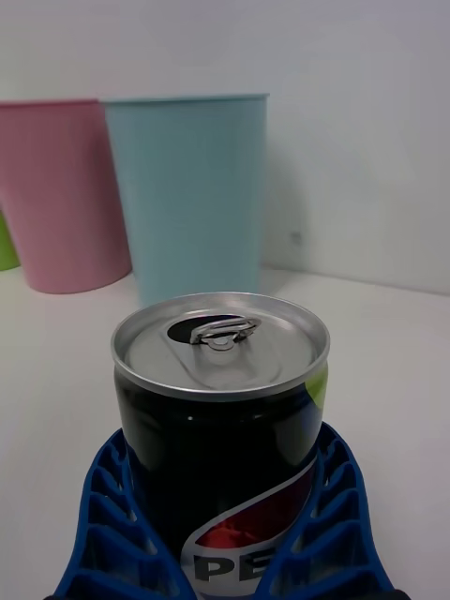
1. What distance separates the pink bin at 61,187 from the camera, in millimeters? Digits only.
415
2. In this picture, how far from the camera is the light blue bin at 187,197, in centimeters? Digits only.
33.2
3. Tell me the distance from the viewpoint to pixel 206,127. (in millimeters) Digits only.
304
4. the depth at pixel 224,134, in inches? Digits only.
12.3
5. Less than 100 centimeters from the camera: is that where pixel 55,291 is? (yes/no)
yes
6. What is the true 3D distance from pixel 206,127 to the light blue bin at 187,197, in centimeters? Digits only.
6.1
